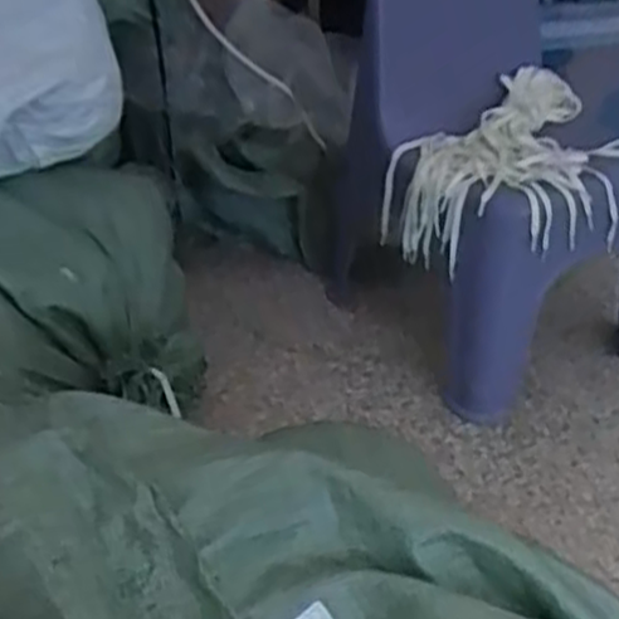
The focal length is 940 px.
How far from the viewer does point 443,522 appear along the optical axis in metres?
0.672

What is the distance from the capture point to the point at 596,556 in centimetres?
110.3

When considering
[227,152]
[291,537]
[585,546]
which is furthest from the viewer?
[227,152]

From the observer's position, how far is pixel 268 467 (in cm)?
67.9

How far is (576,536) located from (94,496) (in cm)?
69.8

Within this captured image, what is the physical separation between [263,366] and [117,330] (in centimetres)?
34.4

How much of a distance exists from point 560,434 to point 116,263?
624mm

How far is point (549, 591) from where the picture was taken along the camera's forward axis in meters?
0.674

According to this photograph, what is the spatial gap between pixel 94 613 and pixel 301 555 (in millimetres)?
155

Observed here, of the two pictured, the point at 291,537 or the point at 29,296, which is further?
the point at 29,296

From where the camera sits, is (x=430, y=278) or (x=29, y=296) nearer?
(x=29, y=296)

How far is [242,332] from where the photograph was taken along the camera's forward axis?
1444 mm

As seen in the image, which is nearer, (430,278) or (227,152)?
(430,278)

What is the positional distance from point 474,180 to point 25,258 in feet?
1.771

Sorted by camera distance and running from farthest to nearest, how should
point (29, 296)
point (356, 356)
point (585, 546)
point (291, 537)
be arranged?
point (356, 356) > point (585, 546) > point (29, 296) > point (291, 537)

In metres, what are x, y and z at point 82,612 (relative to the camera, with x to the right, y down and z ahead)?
(-0.136, 0.182, 0.572)

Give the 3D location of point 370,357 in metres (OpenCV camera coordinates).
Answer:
(0.090, 0.071, 1.380)

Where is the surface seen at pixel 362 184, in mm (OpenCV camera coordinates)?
(78, -180, 1365)

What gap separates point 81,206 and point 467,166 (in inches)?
18.50

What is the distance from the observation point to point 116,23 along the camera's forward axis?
1408 mm

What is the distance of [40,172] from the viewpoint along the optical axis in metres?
1.160

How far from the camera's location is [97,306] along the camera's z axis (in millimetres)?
1038

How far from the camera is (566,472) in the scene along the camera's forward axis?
1.208 meters
